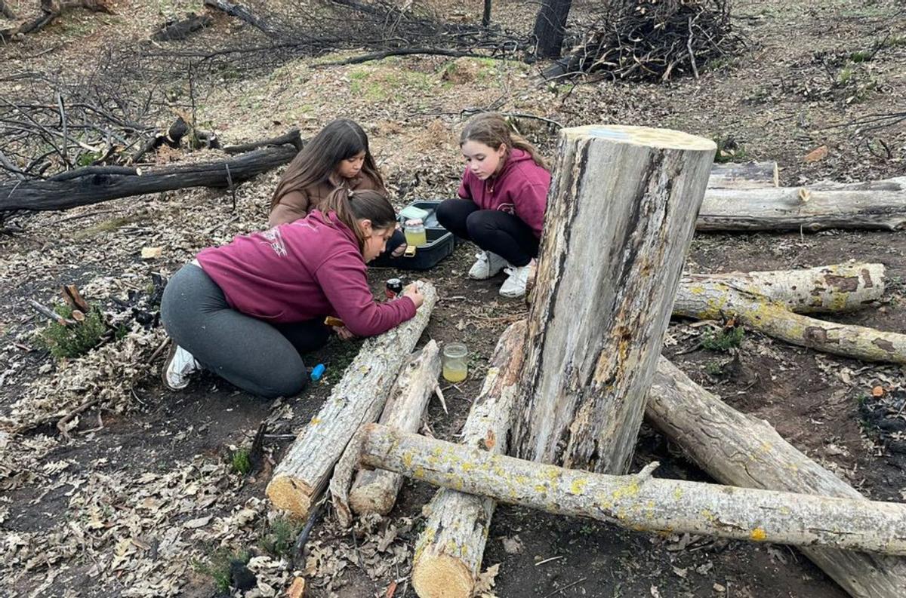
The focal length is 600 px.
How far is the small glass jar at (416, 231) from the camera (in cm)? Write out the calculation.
Endpoints: (415, 218), (415, 247)
Actual size ≈ 22.1 cm
Apparent size = 247 − 218 = 29 px
Depth = focal length × actual size ÷ apparent size = 600 × 22.1 ÷ 29 = 457.2 cm
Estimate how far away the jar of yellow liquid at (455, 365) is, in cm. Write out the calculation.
Endpoints: (454, 342), (454, 383)
Actual size ≈ 23.4 cm
Apparent size = 383 − 342 = 41 px
Depth = focal length × actual size ÷ apparent size = 600 × 23.4 ÷ 41 = 342.4 cm
